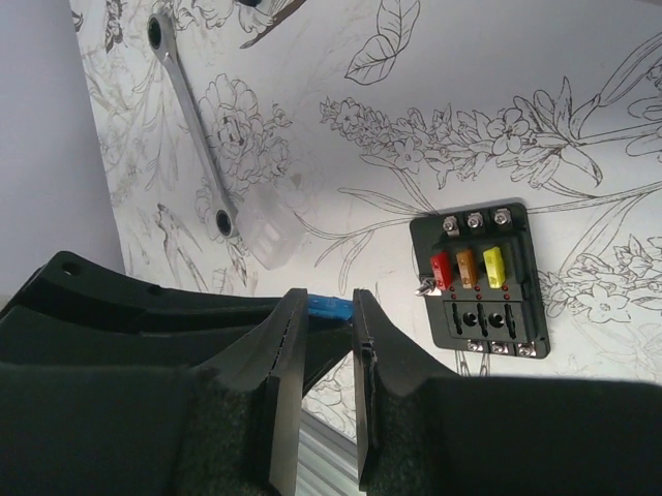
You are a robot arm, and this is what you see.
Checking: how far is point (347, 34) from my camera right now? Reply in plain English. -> Measured from the camera, point (347, 34) is 257 mm away.
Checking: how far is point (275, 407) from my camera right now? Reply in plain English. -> Measured from the camera, point (275, 407) is 67 mm away.
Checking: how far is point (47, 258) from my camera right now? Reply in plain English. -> Measured from the camera, point (47, 258) is 603 mm away.
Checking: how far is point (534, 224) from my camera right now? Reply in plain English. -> Measured from the camera, point (534, 224) is 207 mm away.
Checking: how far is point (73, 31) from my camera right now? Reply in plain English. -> Measured from the camera, point (73, 31) is 570 mm away.
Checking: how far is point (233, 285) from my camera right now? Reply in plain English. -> Measured from the camera, point (233, 285) is 438 mm away.
